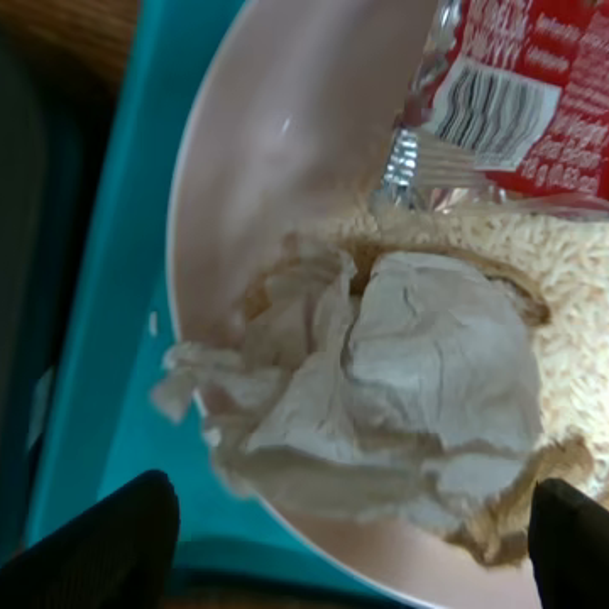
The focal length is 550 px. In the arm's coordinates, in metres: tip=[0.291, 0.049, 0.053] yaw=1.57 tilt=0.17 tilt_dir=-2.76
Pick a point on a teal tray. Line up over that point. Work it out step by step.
Teal tray: pixel (110, 438)
Where the gripper would land: (353, 465)
Offset right in the image ≈ -0.074 m
Offset up in the image ≈ -0.024 m (measured parallel to the ground, though from here the point appears above the landing spot)
Image right, in the arm's axes = (cos(yaw), sin(yaw)) = (cos(1.57), sin(1.57)) = (0.001, 1.000)
Image up, in the arm's axes = (-sin(yaw), cos(yaw)) = (-1.000, 0.001)
Move = offset right * image right + offset up * image up = -0.074 * (0.001, 1.000) + (-0.024) * (-1.000, 0.001) = (0.024, -0.074) m
Target = tip + move = (0.291, 0.049) + (0.024, -0.074) = (0.315, -0.025) m
Distance to move = sqrt(0.024^2 + (-0.074)^2) = 0.078 m
Lined up already (within 0.02 m)? 0.078 >= 0.02, so no
